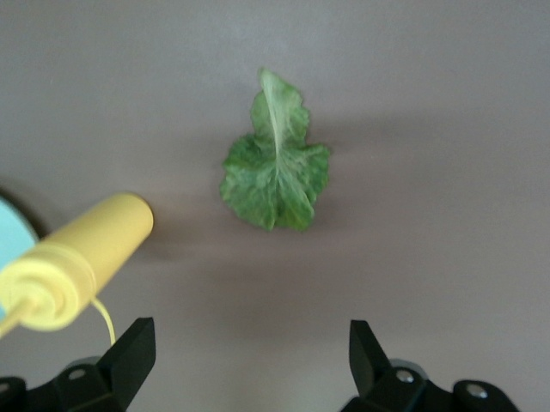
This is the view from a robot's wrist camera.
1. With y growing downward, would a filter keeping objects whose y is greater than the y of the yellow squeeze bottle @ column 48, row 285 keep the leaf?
no
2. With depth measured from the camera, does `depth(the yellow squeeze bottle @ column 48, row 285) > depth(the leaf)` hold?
no
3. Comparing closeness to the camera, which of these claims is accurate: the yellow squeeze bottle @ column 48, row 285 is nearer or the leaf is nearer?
the yellow squeeze bottle is nearer
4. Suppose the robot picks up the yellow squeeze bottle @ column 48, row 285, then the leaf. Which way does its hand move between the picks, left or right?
right
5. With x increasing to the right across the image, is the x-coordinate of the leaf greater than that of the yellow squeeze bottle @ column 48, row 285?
yes
